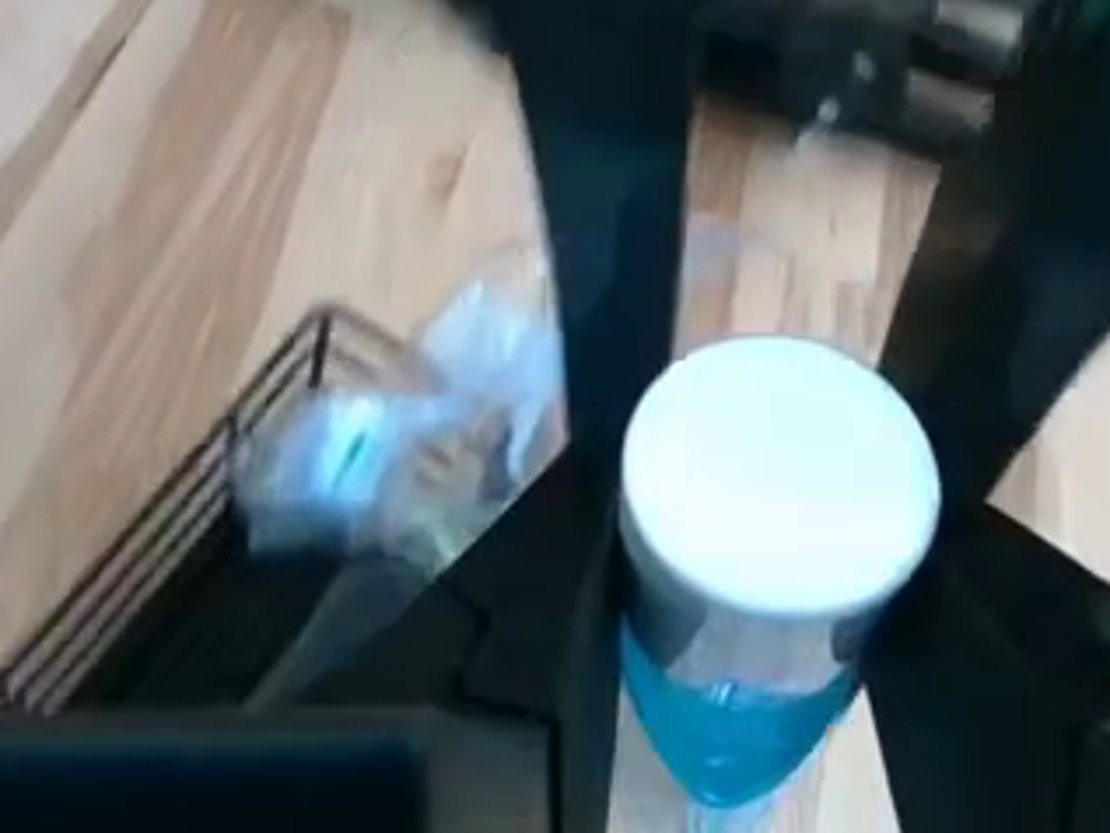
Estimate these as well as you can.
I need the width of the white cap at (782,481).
Around 2.2 cm.
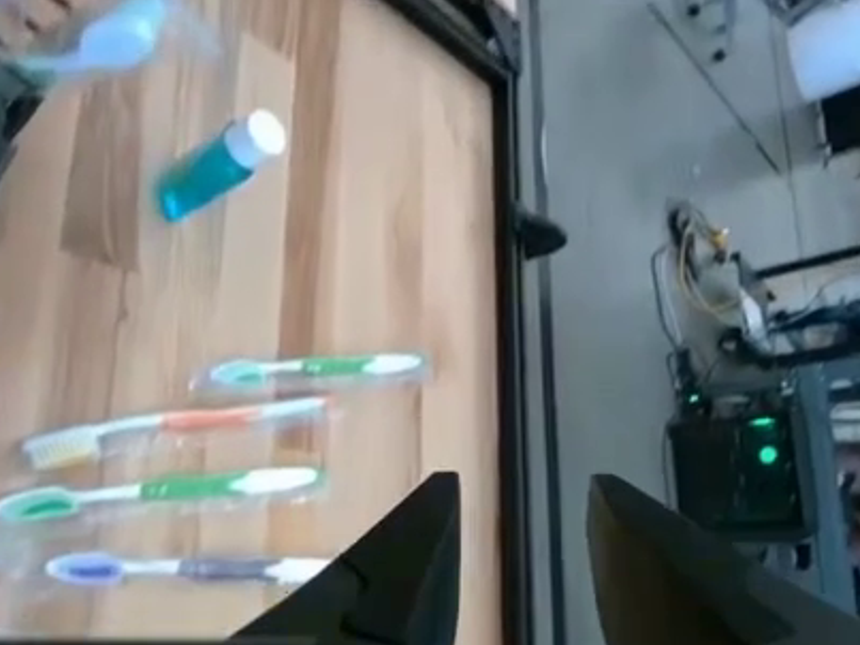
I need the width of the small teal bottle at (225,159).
Around 2.5 cm.
